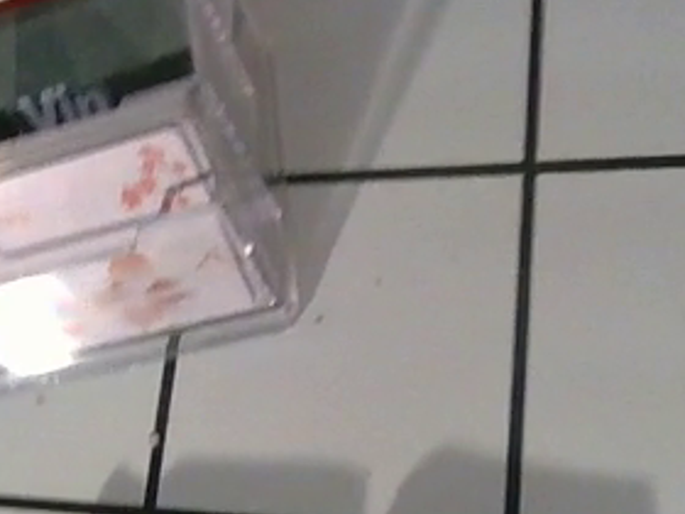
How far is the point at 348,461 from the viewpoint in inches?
9.87

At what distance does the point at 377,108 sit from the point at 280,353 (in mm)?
78

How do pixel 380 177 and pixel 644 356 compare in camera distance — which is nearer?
pixel 644 356

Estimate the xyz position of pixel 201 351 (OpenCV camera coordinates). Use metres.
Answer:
(-0.040, 0.027, 0.276)

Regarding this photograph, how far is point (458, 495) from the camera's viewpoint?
23.9cm

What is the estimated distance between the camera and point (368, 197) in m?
0.28

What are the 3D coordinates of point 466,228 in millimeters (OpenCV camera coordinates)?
(33, -7, 266)

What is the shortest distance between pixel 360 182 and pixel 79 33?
86 millimetres

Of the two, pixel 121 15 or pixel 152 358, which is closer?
pixel 121 15

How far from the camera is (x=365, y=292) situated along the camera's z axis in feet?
0.88

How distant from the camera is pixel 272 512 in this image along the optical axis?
251 mm

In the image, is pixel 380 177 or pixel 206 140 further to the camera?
pixel 380 177

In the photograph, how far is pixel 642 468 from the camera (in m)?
0.23

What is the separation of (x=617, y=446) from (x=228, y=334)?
0.364ft

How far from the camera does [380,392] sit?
0.838 feet

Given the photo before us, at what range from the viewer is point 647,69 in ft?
0.88

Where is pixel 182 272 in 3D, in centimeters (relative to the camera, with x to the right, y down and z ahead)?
(-4.4, 0.5, 26.3)

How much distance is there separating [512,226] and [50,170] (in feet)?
0.40

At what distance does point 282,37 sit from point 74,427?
135 mm

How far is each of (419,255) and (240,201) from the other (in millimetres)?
51

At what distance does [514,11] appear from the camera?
287 mm
